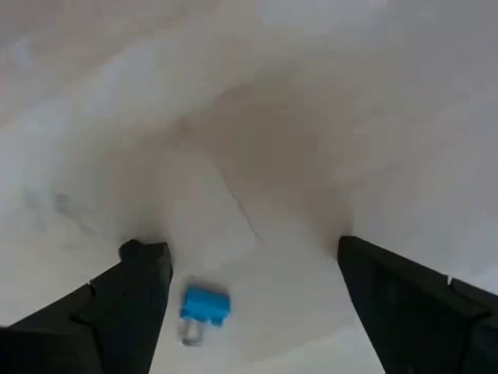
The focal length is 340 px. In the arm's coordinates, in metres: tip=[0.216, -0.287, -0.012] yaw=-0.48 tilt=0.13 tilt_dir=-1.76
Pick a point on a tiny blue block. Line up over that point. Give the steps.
Tiny blue block: at (203, 304)
Spot straight below the gripper: (254, 248)
Gap right in the picture ≈ -0.016 m
Gap up in the picture ≈ -0.016 m
Picture right, in the arm's axes = (cos(yaw), sin(yaw)) = (cos(-0.48), sin(-0.48)) = (0.887, -0.462)
Picture up, in the arm's axes = (-sin(yaw), cos(yaw)) = (0.462, 0.887)
Move = gap right · picture right + gap up · picture up = -0.016 · (0.887, -0.462) + (-0.016) · (0.462, 0.887) = (-0.022, -0.007) m
New position = tip + move = (0.216, -0.287) + (-0.022, -0.007) = (0.194, -0.294) m
Length of the move = √((-0.022)² + (-0.007)²) = 0.023 m
Lined up already (within 0.02 m)? 0.023 ≥ 0.02, so no
